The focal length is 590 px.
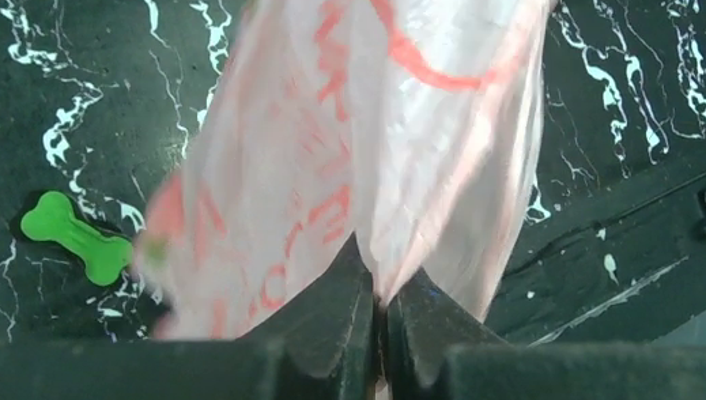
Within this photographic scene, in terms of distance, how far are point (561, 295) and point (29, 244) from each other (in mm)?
432

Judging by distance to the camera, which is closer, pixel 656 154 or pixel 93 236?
pixel 93 236

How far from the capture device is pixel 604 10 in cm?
57.2

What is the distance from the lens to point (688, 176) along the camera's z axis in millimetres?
579

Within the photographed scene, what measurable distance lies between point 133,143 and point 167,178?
3.6cm

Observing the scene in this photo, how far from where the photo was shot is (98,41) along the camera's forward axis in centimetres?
44.9

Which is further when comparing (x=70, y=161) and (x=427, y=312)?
(x=70, y=161)

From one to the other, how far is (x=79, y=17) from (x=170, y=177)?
139 millimetres

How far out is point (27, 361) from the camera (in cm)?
3.5

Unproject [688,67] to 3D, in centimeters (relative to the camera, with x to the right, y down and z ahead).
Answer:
(35.6, -14.0, 59.3)

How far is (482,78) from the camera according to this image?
12.0 cm

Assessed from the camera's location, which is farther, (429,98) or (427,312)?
(429,98)

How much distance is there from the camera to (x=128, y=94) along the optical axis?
1.481 ft

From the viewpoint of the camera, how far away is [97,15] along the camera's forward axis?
45.1 centimetres

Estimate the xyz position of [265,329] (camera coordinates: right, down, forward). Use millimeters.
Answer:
(-12, 18, 85)

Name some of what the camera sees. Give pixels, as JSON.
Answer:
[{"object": "plastic bag", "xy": [393, 70]}]

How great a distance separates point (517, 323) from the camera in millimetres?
515
